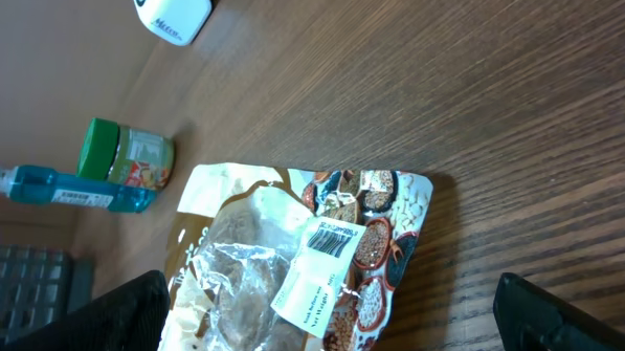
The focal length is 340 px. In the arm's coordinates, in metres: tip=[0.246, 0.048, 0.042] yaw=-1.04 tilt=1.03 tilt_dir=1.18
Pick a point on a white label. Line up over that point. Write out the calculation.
White label: pixel (306, 299)
Spot straight below the gripper: (433, 285)
Gap right in the image ~ -0.045 m
Gap up in the image ~ -0.006 m
Image right, in the arm's axes = (cos(yaw), sin(yaw)) = (cos(-1.04), sin(-1.04)) = (0.506, -0.862)
Image up, in the arm's axes = (-sin(yaw), cos(yaw)) = (0.862, 0.506)
Move = gap right * image right + gap up * image up = -0.045 * (0.506, -0.862) + (-0.006) * (0.862, 0.506) = (-0.028, 0.036) m
New position = tip + move = (0.246, 0.048) + (-0.028, 0.036) = (0.218, 0.084) m
Length of the move = sqrt((-0.028)**2 + 0.036**2) = 0.046 m
Already lined up (within 0.02 m)? 0.046 >= 0.02, so no
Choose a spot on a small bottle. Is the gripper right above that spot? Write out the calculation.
Small bottle: pixel (34, 184)
Spot straight below the gripper: (433, 285)
Gap right in the image ~ -0.399 m
Gap up in the image ~ 0.093 m
Image right, in the arm's axes = (cos(yaw), sin(yaw)) = (cos(-1.04), sin(-1.04)) = (0.506, -0.862)
Image up, in the arm's axes = (-sin(yaw), cos(yaw)) = (0.862, 0.506)
Move = gap right * image right + gap up * image up = -0.399 * (0.506, -0.862) + 0.093 * (0.862, 0.506) = (-0.122, 0.391) m
New position = tip + move = (0.246, 0.048) + (-0.122, 0.391) = (0.124, 0.439) m
Length of the move = sqrt((-0.122)**2 + 0.391**2) = 0.410 m
Lined up (within 0.02 m)? 0.410 >= 0.02, so no
